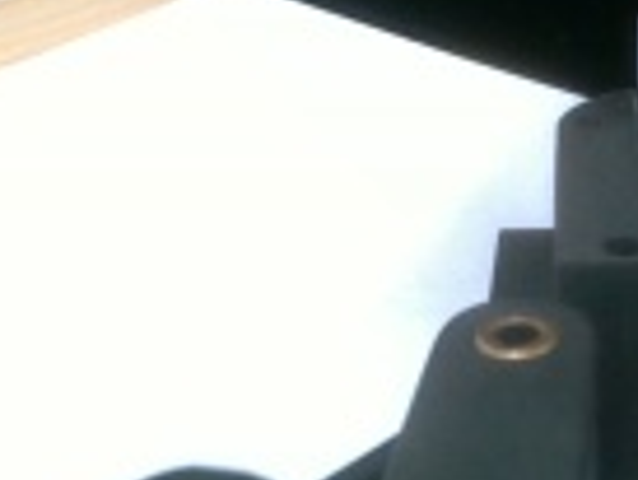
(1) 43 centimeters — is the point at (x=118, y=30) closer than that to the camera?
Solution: no
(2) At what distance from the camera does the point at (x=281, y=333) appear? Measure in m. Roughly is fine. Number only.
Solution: 0.38
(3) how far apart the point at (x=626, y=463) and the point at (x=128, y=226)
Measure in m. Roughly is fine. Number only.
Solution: 0.36
